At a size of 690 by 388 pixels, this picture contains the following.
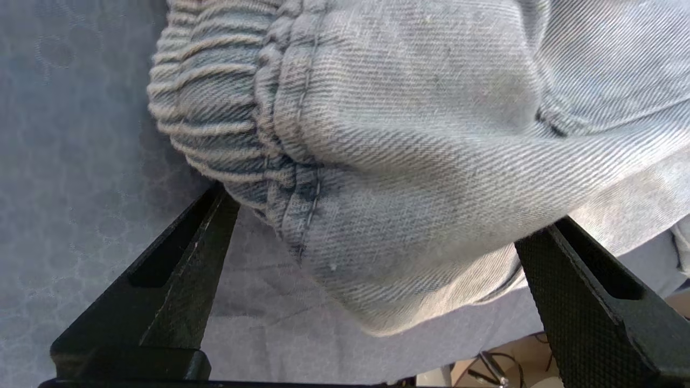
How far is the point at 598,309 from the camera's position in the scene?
72 millimetres

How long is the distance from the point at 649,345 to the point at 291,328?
0.404ft

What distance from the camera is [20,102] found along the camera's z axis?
0.093 m

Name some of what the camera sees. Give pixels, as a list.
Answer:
- gathered waistband (215,108)

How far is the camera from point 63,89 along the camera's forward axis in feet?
0.315

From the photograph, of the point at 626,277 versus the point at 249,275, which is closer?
the point at 626,277

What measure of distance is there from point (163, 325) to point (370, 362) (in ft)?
0.493

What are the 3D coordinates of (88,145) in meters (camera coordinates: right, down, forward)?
(-0.075, -0.015, 0.101)

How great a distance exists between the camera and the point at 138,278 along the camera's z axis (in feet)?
0.249

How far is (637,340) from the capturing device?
0.064m

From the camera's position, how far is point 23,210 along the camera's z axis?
0.098 metres

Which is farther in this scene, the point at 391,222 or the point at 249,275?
the point at 249,275

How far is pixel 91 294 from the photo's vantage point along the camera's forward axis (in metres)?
0.111

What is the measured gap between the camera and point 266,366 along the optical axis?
0.508ft

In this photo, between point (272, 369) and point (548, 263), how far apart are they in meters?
0.124

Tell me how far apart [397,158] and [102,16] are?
90mm

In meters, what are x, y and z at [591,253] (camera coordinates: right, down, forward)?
(0.060, 0.013, 0.086)

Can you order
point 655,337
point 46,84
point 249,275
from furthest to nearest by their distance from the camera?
point 249,275 → point 46,84 → point 655,337
